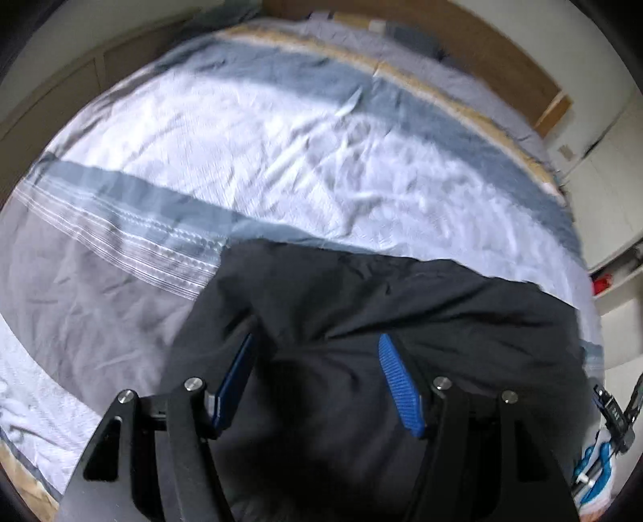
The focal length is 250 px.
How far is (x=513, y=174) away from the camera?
0.53 meters

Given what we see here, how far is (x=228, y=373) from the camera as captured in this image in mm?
80

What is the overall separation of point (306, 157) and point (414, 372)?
0.30 m

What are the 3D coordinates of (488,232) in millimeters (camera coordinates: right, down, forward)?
(293, -67, 352)

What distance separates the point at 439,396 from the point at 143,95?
1.983 ft

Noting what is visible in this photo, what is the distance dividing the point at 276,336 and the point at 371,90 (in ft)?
1.95

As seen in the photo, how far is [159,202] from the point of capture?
8.99 inches

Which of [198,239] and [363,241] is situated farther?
[363,241]

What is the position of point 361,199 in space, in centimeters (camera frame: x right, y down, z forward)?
(5.3, -9.0, 29.9)

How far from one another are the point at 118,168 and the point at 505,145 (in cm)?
111.6

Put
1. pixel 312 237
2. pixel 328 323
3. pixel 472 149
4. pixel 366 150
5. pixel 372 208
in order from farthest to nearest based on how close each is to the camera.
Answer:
pixel 472 149
pixel 366 150
pixel 372 208
pixel 312 237
pixel 328 323

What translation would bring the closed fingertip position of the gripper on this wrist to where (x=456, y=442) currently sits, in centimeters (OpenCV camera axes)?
(3.7, 1.1, -8.5)

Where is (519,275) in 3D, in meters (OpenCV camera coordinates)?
(0.354, 0.009, 0.332)

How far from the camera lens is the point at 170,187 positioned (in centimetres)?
24.0

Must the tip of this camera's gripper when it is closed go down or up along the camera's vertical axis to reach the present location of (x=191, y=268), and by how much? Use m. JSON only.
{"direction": "up", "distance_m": 0.037}

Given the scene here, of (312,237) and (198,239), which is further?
(312,237)

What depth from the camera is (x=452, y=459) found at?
0.04 m

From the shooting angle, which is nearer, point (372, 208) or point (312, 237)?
point (312, 237)

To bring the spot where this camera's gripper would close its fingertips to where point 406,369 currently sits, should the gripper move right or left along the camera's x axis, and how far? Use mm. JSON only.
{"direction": "right", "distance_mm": 34}

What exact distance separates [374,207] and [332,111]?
0.23 meters

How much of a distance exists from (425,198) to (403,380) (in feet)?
1.05

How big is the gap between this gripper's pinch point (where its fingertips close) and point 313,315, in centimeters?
3.8

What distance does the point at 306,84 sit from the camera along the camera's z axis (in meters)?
0.41

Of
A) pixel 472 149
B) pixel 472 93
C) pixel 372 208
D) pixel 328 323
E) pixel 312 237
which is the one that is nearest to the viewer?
pixel 328 323

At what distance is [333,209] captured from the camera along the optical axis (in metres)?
0.28

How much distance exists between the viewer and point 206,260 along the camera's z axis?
21.9 cm

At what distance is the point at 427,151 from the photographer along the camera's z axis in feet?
1.31
